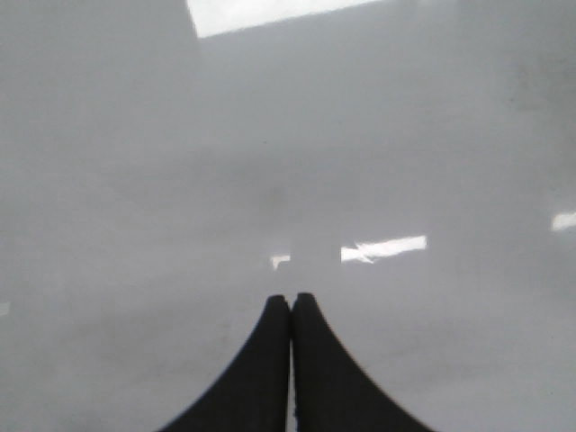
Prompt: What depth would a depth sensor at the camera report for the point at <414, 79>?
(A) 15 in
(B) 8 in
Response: B

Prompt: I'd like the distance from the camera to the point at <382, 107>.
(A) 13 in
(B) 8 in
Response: B

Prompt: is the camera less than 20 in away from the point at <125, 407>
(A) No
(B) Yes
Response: B

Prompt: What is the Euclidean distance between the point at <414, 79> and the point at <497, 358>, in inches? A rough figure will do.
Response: 5 in.

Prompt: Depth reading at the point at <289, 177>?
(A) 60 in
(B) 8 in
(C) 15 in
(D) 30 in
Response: B

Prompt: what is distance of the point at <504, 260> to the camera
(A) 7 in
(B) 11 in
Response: A

